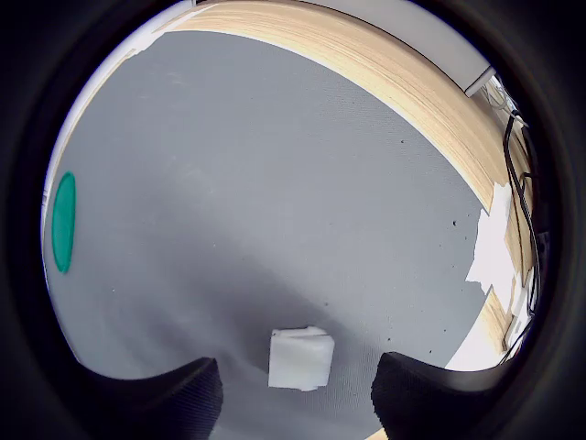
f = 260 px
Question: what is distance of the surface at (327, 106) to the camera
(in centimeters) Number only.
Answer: 11.0

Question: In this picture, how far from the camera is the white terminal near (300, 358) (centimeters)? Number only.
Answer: 8.8

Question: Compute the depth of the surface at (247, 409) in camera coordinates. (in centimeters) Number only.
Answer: 9.1

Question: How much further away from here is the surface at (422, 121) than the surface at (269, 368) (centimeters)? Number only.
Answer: 2.4

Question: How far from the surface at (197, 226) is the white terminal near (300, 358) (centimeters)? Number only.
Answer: 6.8

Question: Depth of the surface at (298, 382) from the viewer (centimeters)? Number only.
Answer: 8.8

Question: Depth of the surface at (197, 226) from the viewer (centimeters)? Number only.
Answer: 10.1

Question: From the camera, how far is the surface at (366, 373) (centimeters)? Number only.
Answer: 9.6

